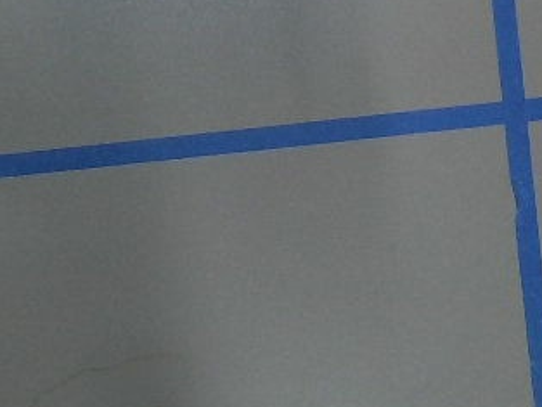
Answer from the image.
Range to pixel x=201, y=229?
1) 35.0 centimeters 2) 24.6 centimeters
1) 35.0 centimeters
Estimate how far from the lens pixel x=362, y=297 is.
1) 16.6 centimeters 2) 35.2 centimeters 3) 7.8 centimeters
2) 35.2 centimeters
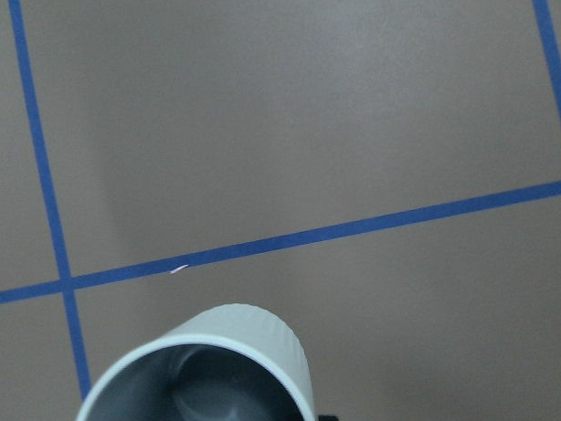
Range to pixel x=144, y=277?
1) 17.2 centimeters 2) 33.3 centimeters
2) 33.3 centimeters
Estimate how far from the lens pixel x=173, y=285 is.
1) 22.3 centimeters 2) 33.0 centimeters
2) 33.0 centimeters
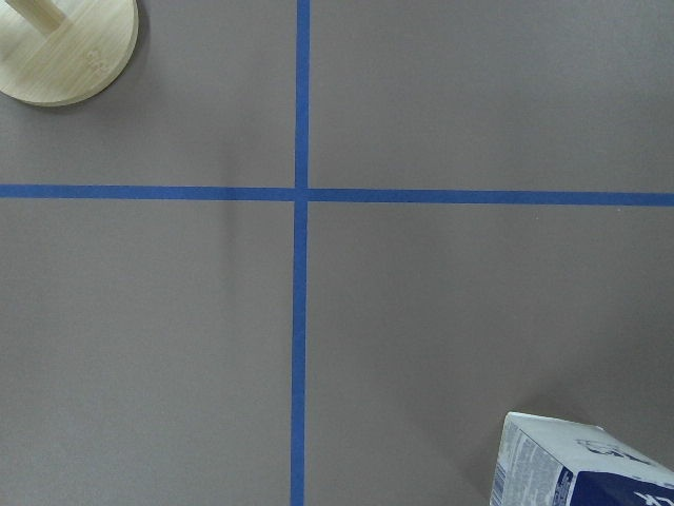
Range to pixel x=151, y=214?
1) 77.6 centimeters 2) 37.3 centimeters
2) 37.3 centimeters
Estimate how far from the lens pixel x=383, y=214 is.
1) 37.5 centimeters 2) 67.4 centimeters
1) 37.5 centimeters
